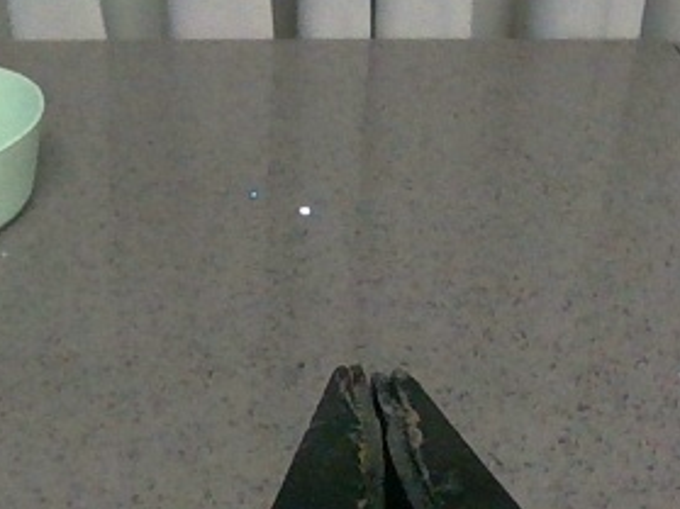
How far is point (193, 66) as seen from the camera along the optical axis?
0.577 meters

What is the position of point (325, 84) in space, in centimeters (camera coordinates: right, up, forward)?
(-0.9, 10.0, 56.1)

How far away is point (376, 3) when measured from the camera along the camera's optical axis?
0.637 metres

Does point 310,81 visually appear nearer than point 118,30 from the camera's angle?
Yes

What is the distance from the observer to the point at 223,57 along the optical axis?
0.588 metres

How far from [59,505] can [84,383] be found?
55 mm

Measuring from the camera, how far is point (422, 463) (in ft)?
0.271

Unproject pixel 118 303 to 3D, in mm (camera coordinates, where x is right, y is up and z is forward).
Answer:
(-89, -19, 384)

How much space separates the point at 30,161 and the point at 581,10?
37.9 centimetres

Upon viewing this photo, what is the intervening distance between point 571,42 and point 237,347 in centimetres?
35.8

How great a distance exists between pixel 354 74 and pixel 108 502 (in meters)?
0.337

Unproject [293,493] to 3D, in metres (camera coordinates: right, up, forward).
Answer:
(-0.004, -0.019, 0.079)

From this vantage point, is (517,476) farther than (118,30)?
No

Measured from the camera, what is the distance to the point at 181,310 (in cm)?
38.1

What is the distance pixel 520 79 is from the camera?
1.882 ft

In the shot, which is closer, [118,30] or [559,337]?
[559,337]

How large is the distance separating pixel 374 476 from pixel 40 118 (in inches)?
14.57

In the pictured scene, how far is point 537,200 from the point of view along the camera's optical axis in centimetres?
46.0

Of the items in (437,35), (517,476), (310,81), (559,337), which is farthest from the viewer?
(437,35)

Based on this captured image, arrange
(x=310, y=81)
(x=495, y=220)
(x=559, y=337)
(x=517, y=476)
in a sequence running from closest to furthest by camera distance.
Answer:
1. (x=517, y=476)
2. (x=559, y=337)
3. (x=495, y=220)
4. (x=310, y=81)

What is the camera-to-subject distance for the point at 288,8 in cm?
64.5

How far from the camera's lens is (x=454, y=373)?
35.8cm

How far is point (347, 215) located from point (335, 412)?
35.6cm
